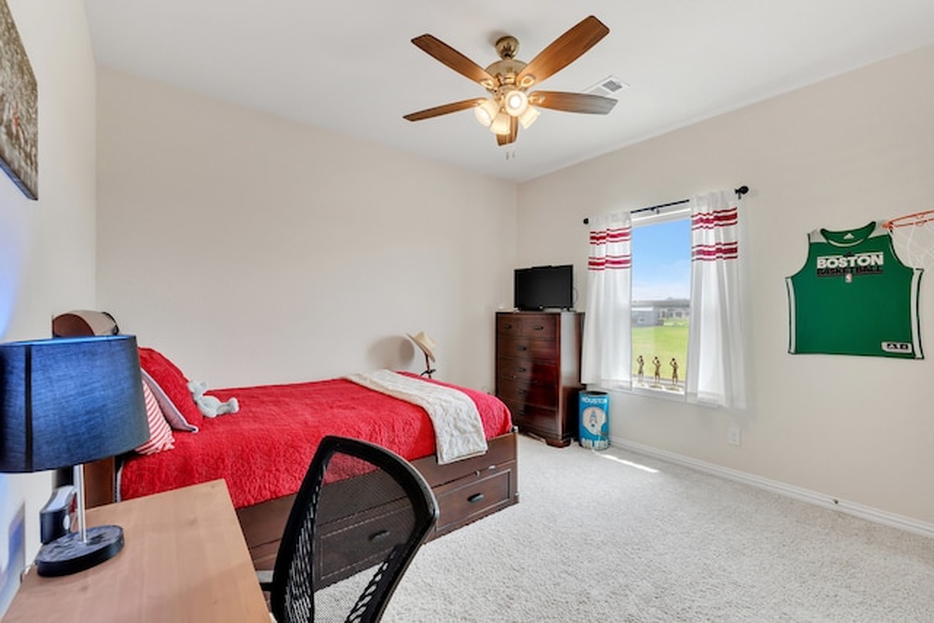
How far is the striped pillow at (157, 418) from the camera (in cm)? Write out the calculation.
Endpoints: (147, 383), (140, 455)
Real size ~ 28.8 cm
Apparent size = sqrt((147 - 140)**2 + (455 - 383)**2) = 72 px
Focal length ~ 420 px
Distance = focal length * real size / apparent size = 420 * 28.8 / 72 = 168.0 cm
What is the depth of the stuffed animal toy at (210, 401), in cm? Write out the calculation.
Endpoints: (187, 385), (239, 410)
Real size ~ 31.1 cm
Apparent size = sqrt((239 - 187)**2 + (410 - 385)**2) = 58 px
Distance = focal length * real size / apparent size = 420 * 31.1 / 58 = 225.2 cm
